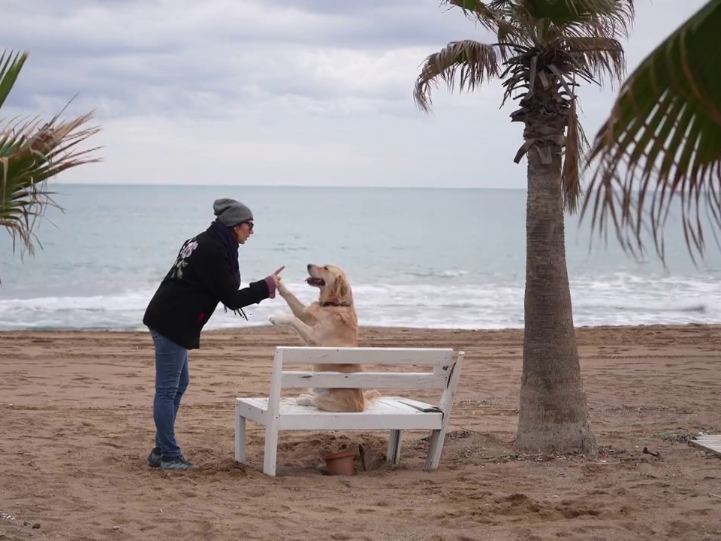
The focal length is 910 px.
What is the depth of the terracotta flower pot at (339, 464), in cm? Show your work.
Endpoints: (323, 459), (354, 459)
Real size ≈ 22.0 cm
Apparent size = 354 - 323 = 31 px
Depth = focal length * real size / apparent size = 910 * 22.0 / 31 = 645.8 cm
